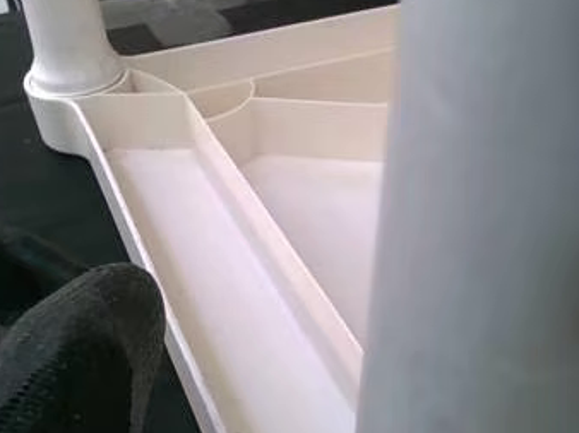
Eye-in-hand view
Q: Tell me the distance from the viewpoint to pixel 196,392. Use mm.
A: 204
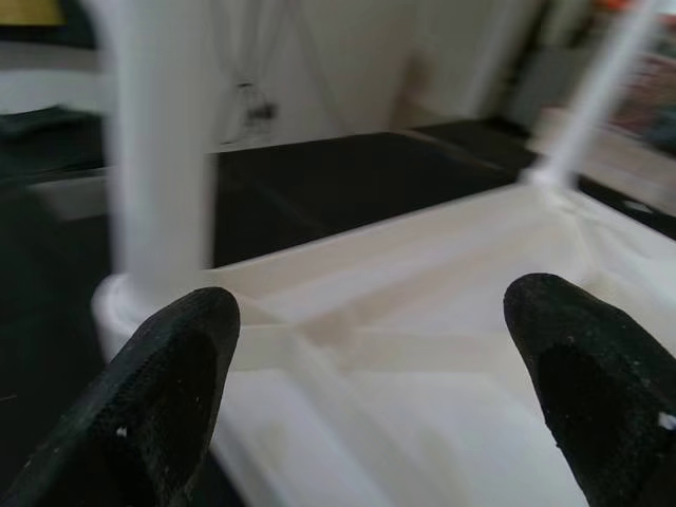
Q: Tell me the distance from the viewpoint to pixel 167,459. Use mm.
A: 67
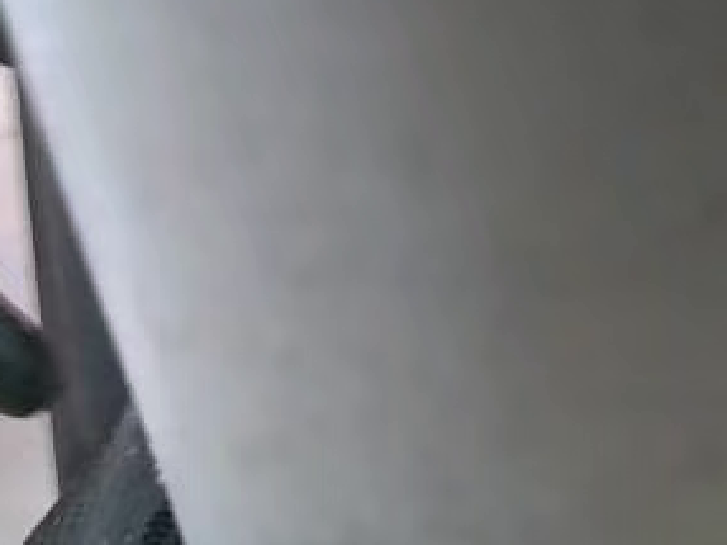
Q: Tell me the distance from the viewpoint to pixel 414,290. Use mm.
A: 50
